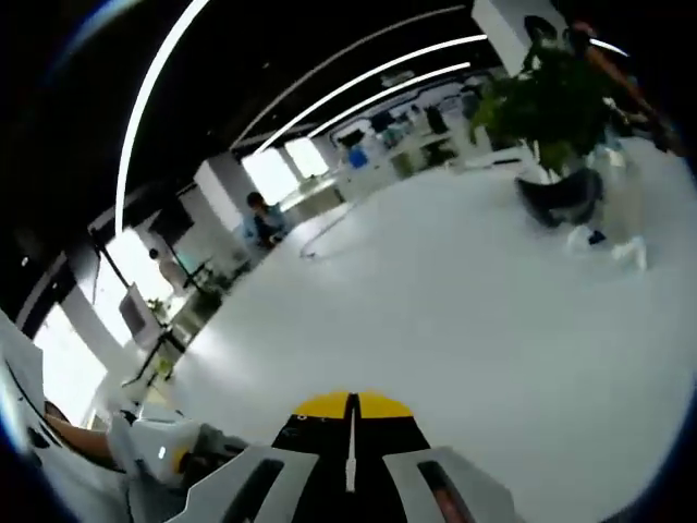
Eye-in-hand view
<question>camera to the spot at pixel <473, 379> distance pls
(Unit: centimeters)</question>
<answer>19.8 cm</answer>
<question>I want the one farther from the camera, the spot at pixel <322, 221> or the white table at <457, 326>.</question>
<answer>the spot at pixel <322, 221></answer>
<question>Tell me how far into the scene the spot at pixel <491, 159> sits, measured from the camera. (Unit: centimeters)</question>
<answer>67.9 cm</answer>
<question>Taking depth into account, what's the distance between the spot at pixel <364, 354> and the white table at <457, 326> (centimeters)?</question>
<answer>13.2 cm</answer>
<question>Is it the case that the spot at pixel <422, 216> is closer to the camera than the spot at pixel <364, 354>?</question>
<answer>no</answer>
<question>Is the spot at pixel <230, 245> or is the spot at pixel <278, 173> the farther one from the camera?</question>
<answer>the spot at pixel <278, 173></answer>
